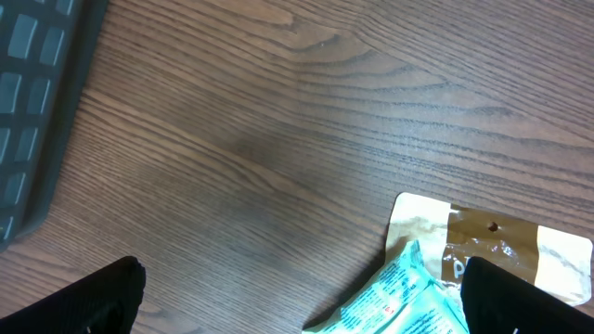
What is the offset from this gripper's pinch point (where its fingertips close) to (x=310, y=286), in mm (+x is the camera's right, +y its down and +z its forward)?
(12, 70, 169)

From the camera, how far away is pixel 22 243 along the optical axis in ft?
0.937

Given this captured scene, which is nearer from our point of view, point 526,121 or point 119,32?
point 526,121

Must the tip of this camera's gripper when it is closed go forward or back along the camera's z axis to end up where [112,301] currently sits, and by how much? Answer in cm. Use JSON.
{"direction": "back", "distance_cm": 1.7}

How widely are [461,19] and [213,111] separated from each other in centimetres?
21.2

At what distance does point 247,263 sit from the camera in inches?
10.52

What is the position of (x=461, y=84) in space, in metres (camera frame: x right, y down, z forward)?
(0.130, -0.066, 0.238)

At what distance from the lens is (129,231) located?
0.274 metres

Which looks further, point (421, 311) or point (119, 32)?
point (119, 32)

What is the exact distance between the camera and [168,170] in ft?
0.871

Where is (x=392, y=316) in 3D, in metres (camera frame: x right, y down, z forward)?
(0.072, 0.113, 0.227)

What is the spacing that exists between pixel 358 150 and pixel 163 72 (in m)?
0.179

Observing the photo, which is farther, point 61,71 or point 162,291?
point 162,291

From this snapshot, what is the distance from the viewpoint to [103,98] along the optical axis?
0.264 metres

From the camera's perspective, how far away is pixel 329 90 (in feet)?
0.811

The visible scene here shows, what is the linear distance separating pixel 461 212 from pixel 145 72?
0.958 feet

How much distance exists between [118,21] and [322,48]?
17.7cm

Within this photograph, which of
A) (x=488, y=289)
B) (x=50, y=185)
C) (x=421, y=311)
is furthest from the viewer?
(x=50, y=185)

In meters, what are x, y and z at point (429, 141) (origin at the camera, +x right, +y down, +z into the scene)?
(0.107, -0.022, 0.244)

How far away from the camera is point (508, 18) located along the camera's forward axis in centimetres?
23.0

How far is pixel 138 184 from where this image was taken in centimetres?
26.9

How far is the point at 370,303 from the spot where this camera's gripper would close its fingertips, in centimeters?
16.3

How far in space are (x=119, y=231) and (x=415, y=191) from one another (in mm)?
266

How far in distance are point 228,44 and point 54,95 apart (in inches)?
5.46

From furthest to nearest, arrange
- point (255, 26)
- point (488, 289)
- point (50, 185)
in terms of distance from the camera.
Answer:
point (50, 185)
point (255, 26)
point (488, 289)

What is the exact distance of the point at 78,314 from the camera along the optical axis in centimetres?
6.6

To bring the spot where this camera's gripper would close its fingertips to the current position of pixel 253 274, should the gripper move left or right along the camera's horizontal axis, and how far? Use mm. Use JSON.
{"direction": "left", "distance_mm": 38}
